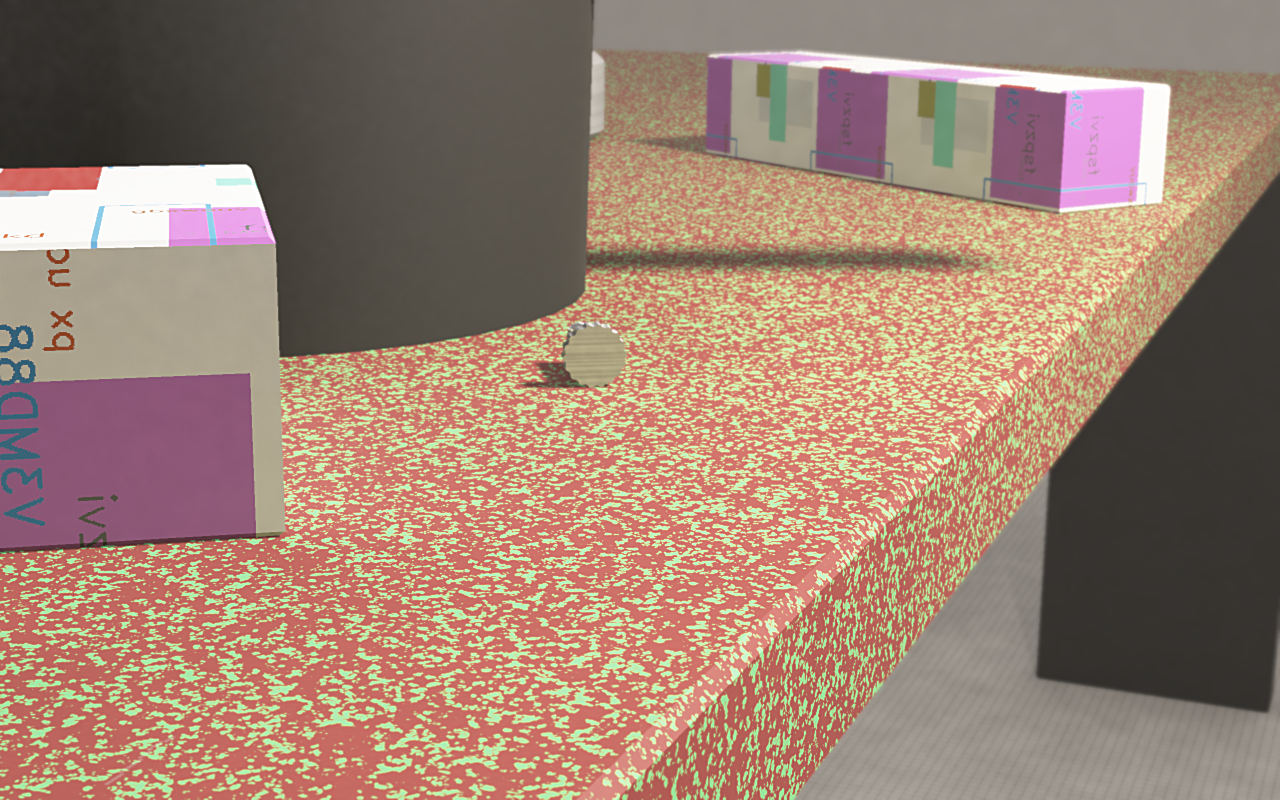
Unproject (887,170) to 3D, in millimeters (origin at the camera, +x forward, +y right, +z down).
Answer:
(655, 84, -78)

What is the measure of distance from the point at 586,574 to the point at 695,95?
0.767 m

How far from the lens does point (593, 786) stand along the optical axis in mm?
195

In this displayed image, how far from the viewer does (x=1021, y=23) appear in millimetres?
4219

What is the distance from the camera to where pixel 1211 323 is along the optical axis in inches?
93.56

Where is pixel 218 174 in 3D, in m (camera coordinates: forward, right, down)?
(0.328, -0.071, -0.038)

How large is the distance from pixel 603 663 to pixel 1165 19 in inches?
173.47

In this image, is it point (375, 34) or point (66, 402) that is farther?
point (375, 34)

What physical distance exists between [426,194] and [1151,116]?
0.980 feet

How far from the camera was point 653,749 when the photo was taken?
0.677 ft

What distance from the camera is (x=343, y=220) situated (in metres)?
0.383

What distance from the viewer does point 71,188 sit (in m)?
0.309

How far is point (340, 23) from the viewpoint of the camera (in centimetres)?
37.3

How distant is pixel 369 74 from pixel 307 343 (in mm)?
54

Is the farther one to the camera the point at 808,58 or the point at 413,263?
the point at 808,58

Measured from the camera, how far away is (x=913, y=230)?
55.8 cm

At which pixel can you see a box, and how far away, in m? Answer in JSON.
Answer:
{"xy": [944, 128], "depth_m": 0.629}

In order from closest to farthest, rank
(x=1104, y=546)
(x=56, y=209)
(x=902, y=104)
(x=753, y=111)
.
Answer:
(x=56, y=209), (x=902, y=104), (x=753, y=111), (x=1104, y=546)
